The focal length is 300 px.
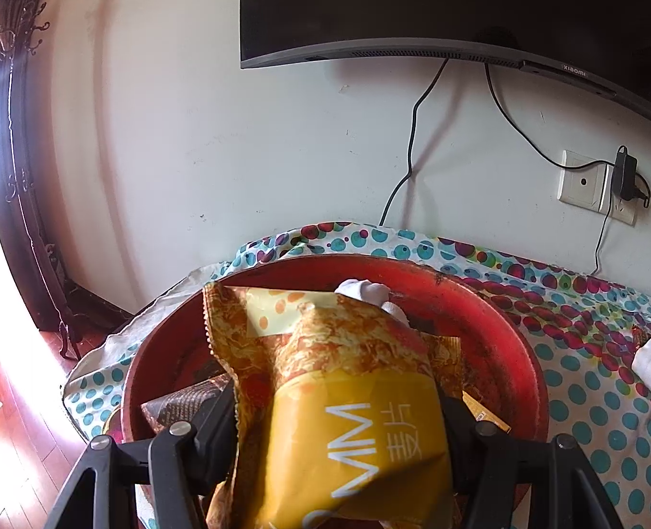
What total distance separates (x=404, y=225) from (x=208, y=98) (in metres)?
0.496

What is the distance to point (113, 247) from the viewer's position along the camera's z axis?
979 millimetres

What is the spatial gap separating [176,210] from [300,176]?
398 millimetres

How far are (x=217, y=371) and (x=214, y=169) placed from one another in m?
0.512

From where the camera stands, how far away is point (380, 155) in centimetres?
46.2

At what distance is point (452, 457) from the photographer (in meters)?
0.061

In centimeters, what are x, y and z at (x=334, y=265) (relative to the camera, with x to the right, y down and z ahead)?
(1.1, 0.1, 35.2)

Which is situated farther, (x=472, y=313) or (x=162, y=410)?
(x=472, y=313)

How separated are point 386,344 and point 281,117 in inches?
20.61

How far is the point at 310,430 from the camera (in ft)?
0.205

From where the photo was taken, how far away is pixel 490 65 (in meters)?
0.319

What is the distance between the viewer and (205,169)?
2.034 feet

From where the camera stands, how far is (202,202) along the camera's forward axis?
0.666 metres

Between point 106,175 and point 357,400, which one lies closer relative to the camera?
point 357,400

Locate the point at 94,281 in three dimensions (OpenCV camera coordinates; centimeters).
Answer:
(-127.8, 5.7, 125.5)

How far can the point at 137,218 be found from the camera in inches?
32.19

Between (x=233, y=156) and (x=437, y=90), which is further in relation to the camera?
(x=233, y=156)

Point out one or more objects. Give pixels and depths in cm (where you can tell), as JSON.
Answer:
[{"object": "TV", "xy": [481, 3]}, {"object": "brown packet", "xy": [184, 396], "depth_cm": 14.1}, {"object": "wall", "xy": [241, 151], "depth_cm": 56.3}, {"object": "yellow snack bag", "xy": [337, 391], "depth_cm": 6.8}, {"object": "round red tray", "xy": [504, 323], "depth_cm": 22.3}, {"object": "white rolled cloth", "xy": [366, 292]}]
